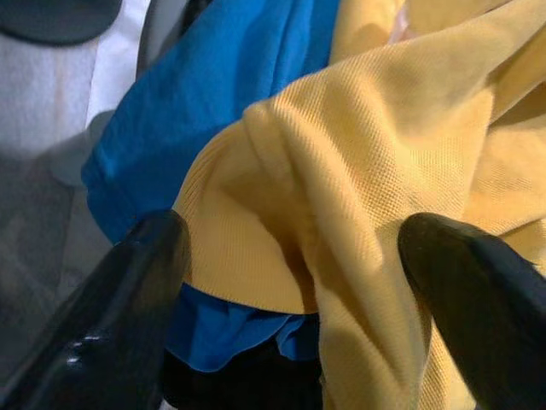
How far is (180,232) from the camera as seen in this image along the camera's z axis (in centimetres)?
9.0

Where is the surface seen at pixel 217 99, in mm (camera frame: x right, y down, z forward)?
(-20, -37, 121)

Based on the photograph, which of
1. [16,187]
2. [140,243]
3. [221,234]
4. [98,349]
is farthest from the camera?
[16,187]

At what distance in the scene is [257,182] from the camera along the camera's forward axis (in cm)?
10.2

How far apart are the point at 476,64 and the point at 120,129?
120mm

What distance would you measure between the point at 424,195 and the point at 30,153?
2.156 feet

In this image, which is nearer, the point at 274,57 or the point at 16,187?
the point at 274,57

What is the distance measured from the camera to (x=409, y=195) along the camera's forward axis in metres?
0.099

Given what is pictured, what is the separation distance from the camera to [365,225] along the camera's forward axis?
91mm

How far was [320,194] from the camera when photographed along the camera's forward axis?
0.303 ft

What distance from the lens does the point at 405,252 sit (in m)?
0.093

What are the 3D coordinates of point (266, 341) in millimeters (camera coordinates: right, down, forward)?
(-4, 55, 140)

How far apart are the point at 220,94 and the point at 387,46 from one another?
5.6 cm

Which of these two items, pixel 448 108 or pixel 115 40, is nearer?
pixel 448 108

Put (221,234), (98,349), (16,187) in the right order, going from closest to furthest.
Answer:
(98,349) → (221,234) → (16,187)

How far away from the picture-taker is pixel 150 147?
124 millimetres

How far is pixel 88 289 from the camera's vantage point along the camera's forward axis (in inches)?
2.53

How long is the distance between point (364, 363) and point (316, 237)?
0.035 metres

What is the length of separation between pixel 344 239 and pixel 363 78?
0.149 ft

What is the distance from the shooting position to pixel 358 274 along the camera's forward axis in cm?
8.9

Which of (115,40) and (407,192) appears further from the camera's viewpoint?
(115,40)

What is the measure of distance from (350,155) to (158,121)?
0.070 metres

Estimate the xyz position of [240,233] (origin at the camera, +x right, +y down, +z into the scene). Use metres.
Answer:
(-0.011, 0.009, 0.109)
